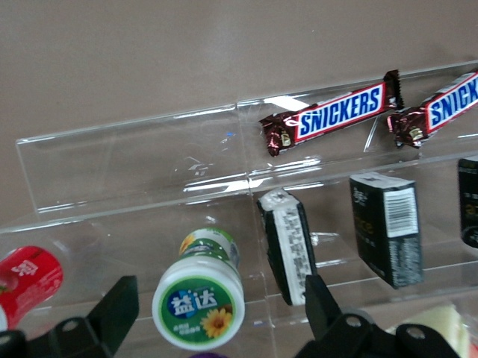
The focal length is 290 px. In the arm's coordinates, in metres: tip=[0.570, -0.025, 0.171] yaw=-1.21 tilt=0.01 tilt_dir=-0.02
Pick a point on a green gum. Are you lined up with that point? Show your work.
Green gum: at (199, 306)
Where the gripper would land: (226, 262)
Offset right in the picture ≈ -0.016 m
Offset up in the picture ≈ -0.023 m
Picture right, in the arm's axes = (cos(yaw), sin(yaw)) = (cos(-1.21), sin(-1.21)) = (0.353, -0.936)
Picture up, in the arm's axes = (-sin(yaw), cos(yaw)) = (0.936, 0.353)
Move = offset right × picture right + offset up × picture up = -0.016 × (0.353, -0.936) + (-0.023) × (0.936, 0.353) = (-0.027, 0.007) m
Target = tip + move = (0.570, -0.025) + (-0.027, 0.007) = (0.543, -0.018) m
Length of the move = √((-0.027)² + 0.007²) = 0.028 m
Lined up (within 0.02 m)? 0.028 ≥ 0.02, so no
